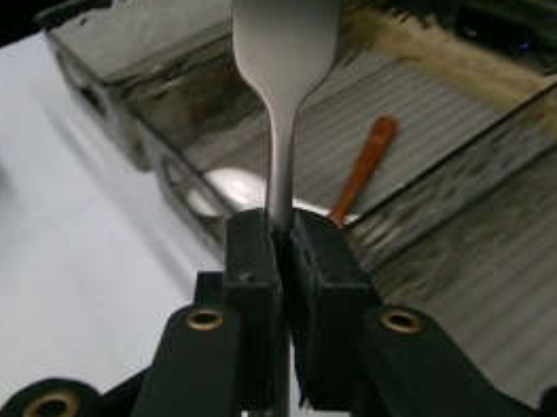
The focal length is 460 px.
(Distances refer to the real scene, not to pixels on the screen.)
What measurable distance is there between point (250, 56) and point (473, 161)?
18.7 centimetres

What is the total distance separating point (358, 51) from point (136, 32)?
0.684 feet

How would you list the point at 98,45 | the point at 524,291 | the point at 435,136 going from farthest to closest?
the point at 98,45 > the point at 435,136 > the point at 524,291

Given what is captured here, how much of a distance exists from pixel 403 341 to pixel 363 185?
25.4 centimetres

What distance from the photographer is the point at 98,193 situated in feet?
1.076

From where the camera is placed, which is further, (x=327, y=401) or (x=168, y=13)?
(x=168, y=13)

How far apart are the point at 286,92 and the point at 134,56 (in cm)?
40.3

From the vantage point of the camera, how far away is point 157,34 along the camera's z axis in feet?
1.464

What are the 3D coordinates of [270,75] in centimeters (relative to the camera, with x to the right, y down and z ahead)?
(-0.2, -2.5, 8.8)

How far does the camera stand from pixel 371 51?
420 mm

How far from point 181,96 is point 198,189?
0.372 feet

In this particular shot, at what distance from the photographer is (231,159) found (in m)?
0.343

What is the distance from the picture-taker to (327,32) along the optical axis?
0.087m

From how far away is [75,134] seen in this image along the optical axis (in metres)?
0.377

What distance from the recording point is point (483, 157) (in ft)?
0.819

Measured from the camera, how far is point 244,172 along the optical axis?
1.019ft

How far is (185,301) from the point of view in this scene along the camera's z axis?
263mm

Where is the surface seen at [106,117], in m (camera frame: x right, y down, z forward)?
(-0.127, -0.067, 0.329)

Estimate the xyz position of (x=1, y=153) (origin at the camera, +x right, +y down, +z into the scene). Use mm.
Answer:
(-236, -47, 368)

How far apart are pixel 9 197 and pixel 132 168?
0.317 ft

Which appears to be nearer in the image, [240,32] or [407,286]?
[240,32]

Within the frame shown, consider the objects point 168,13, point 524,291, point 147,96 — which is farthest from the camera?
point 168,13

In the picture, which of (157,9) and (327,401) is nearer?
(327,401)
